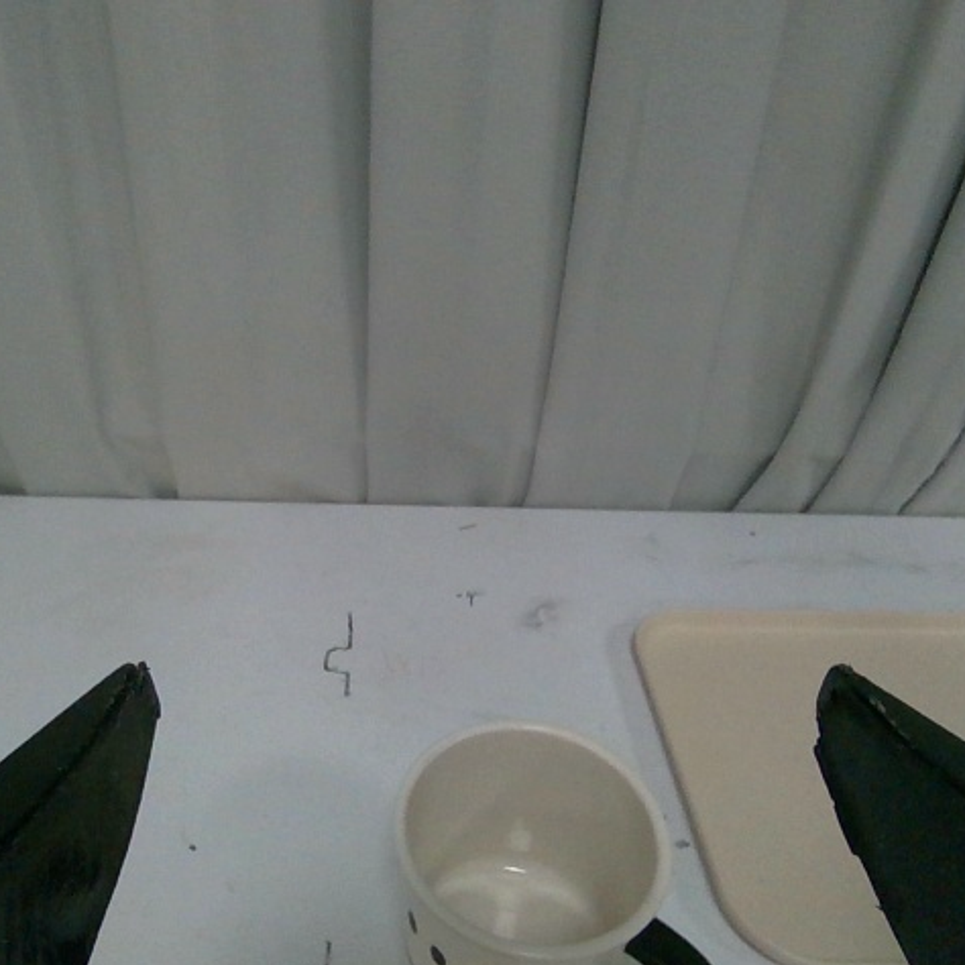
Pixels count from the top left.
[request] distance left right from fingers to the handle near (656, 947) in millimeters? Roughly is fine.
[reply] 79 right
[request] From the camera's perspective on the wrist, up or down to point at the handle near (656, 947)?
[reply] down
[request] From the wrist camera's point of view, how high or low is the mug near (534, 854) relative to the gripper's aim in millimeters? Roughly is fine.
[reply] 241 down
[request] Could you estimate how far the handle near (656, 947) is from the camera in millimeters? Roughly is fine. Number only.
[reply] 272
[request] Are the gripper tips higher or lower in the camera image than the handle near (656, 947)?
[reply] higher
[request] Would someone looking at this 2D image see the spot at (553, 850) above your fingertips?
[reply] no
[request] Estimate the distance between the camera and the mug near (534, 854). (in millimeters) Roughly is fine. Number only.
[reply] 353
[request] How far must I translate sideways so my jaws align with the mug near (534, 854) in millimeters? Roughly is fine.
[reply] 51 right
